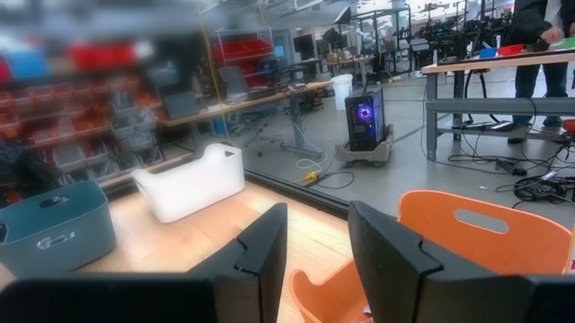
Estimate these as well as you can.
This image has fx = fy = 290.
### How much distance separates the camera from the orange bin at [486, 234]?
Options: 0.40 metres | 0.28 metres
0.28 metres

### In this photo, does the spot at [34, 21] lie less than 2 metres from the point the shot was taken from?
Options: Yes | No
No

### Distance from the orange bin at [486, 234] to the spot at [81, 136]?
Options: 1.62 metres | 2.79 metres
2.79 metres

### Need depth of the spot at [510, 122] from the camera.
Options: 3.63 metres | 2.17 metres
2.17 metres

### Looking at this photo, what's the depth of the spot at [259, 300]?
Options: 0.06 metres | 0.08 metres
0.06 metres

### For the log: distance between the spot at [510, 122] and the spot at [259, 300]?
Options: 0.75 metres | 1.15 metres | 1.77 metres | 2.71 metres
2.71 metres

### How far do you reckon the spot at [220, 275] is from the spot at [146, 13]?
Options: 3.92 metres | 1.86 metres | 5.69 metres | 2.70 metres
5.69 metres

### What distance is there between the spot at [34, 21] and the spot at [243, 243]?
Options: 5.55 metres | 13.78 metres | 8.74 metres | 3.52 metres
5.55 metres

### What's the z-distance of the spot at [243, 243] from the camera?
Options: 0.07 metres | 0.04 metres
0.07 metres

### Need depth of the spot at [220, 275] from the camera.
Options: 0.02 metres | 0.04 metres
0.04 metres

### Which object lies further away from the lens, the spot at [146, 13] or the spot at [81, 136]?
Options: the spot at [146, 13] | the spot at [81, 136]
the spot at [146, 13]

